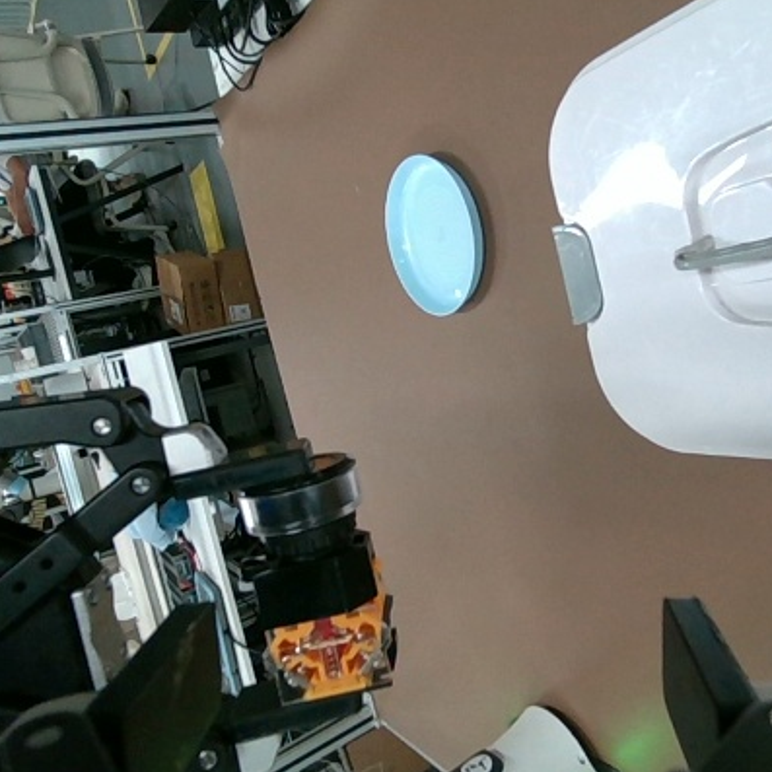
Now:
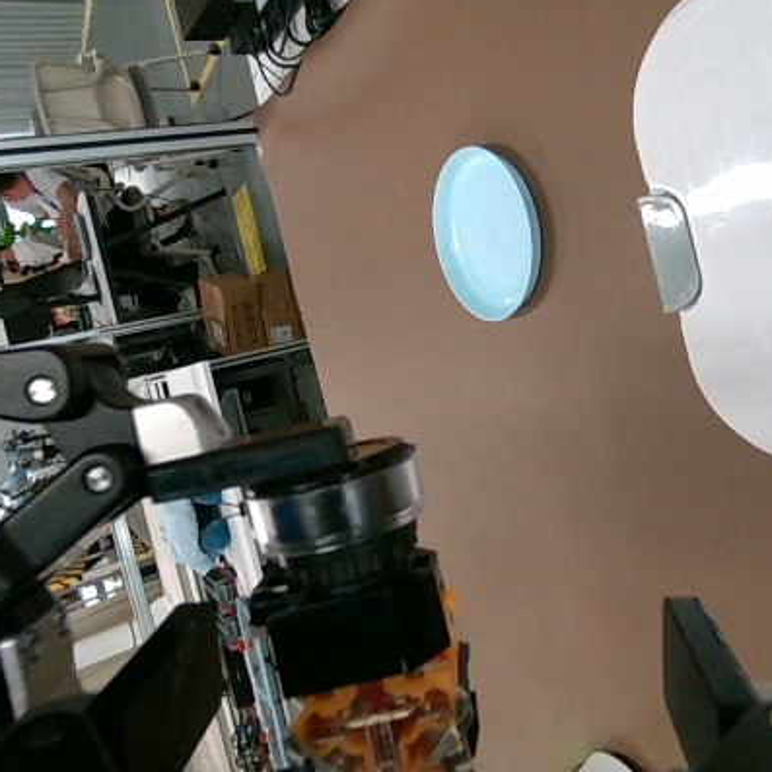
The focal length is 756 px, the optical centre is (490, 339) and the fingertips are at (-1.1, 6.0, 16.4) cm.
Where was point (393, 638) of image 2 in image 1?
[338, 591]
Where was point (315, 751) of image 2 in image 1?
[285, 665]
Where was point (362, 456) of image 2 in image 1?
[318, 468]
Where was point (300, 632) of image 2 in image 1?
[275, 587]
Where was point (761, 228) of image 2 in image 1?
[647, 260]
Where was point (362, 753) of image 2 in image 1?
[317, 666]
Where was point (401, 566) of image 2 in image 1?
[345, 542]
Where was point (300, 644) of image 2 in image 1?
[276, 595]
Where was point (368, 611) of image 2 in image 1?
[321, 573]
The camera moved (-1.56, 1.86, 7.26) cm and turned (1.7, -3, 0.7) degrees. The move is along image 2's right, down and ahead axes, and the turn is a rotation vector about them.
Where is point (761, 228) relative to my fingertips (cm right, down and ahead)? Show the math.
Same point in image 1: (647, 260)
Lens distortion: small
With the camera's turn undone = (647, 260) rotated by (-1.7, 3, -0.7) degrees = (687, 280)
Shift in x = 687 - 761 = -74 px
Pixels from centre = 687 - 490 = 197 px
Depth = (focal length × move right - pixels from centre × move ahead) / shift = (756 × (-1.56) - 197 × 7.26) / (-74) = (-1179.36 - 1430.22) / (-74) = -2609.58 / (-74) = 35.3 cm
Right of the camera = (x - centre x) × depth / focal length = (761 - 490) × 35.3 / 756 = 12.7 cm
Down from the camera = (y - centre y) × depth / focal length = (228 - 339) × 35.3 / 756 = -5.2 cm
Offset = (right, down, depth) - fingertips = (12.7, -5.2, 35.3) - (-1.1, 6.0, 16.4) = (13.8, -11.2, 18.9) cm
Is that point where the fingertips would close? no
